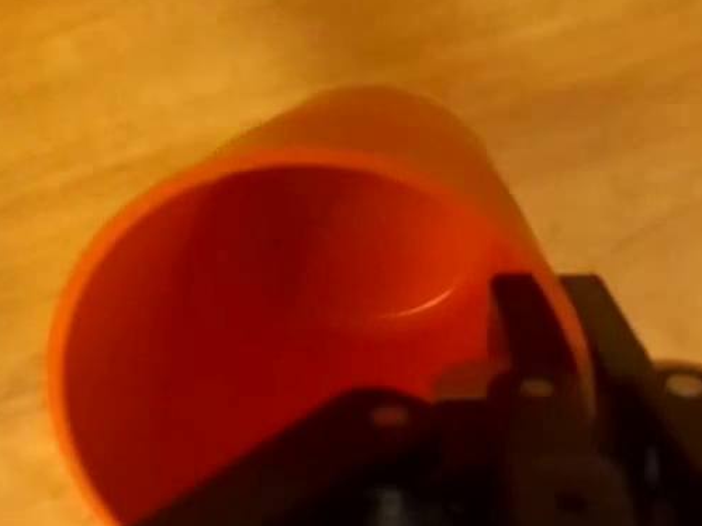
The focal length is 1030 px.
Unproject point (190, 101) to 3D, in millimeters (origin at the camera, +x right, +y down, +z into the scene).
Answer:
(-40, -40, 256)

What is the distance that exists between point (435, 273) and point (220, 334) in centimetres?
5.5

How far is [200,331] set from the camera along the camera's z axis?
0.203m

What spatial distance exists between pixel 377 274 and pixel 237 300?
35mm

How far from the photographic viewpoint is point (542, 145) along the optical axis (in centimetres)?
25.2

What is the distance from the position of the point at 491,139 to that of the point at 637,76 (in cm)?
3.8

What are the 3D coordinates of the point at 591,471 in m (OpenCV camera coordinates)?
(0.024, 0.021, 0.102)

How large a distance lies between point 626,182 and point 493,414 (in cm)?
14.7

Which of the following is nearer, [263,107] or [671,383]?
[671,383]

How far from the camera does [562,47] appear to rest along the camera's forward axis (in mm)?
238

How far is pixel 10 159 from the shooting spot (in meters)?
0.271

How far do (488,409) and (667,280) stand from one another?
159mm

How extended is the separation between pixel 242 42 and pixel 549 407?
15.0 centimetres

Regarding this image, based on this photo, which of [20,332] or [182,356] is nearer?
[182,356]

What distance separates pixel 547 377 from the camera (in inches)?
5.19

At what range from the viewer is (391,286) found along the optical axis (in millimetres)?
238

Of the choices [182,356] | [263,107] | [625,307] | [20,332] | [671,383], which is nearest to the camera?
[671,383]

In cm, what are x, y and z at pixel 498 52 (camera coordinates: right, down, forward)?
(3.5, -5.0, 24.1)

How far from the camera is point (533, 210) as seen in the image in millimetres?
262

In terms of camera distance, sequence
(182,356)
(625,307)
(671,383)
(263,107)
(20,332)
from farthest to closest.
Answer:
1. (20,332)
2. (625,307)
3. (263,107)
4. (182,356)
5. (671,383)

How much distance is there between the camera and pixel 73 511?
341 millimetres

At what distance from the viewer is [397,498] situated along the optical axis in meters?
0.118

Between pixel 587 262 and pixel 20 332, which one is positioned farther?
pixel 20 332
